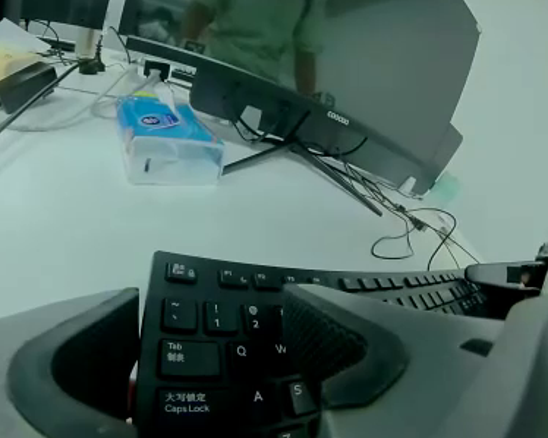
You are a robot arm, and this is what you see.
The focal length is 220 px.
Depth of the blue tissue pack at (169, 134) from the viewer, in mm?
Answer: It's 170 mm away.
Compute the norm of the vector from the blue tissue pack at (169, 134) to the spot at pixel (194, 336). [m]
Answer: That's roughly 0.162 m.
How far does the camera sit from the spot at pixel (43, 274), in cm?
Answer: Maybe 8.6 cm.
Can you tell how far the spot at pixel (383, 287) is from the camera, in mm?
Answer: 155 mm.
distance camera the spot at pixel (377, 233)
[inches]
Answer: 14.0 in, roughly.
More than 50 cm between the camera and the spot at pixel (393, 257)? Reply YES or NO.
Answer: NO.
